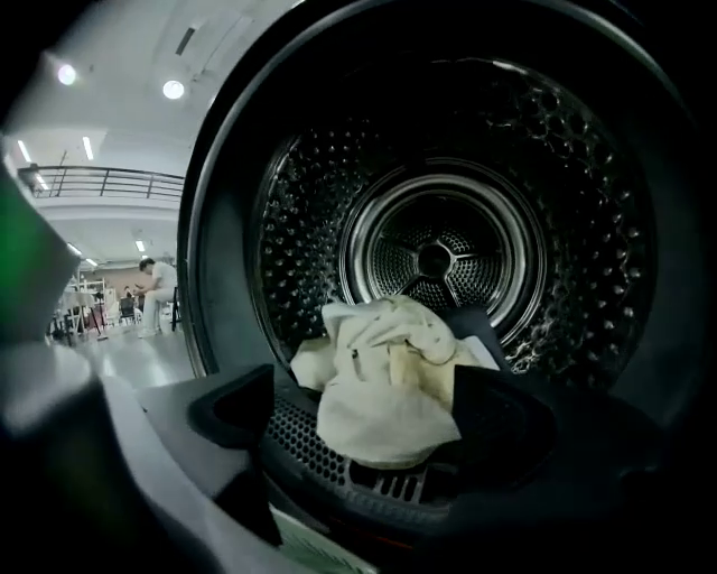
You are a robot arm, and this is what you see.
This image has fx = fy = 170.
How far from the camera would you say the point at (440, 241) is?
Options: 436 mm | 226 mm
436 mm
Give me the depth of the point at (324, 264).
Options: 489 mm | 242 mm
489 mm
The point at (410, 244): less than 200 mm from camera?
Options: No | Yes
No
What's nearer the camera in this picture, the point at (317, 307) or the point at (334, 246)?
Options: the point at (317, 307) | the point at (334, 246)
the point at (317, 307)
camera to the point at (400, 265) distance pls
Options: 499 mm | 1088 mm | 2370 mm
499 mm
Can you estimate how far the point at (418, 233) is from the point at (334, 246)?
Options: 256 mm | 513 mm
256 mm
